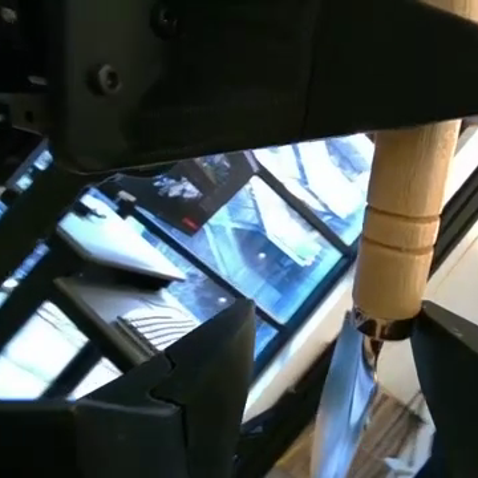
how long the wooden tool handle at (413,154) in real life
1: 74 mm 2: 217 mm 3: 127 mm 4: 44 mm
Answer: 4: 44 mm
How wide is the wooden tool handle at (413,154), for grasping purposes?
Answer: 15 mm
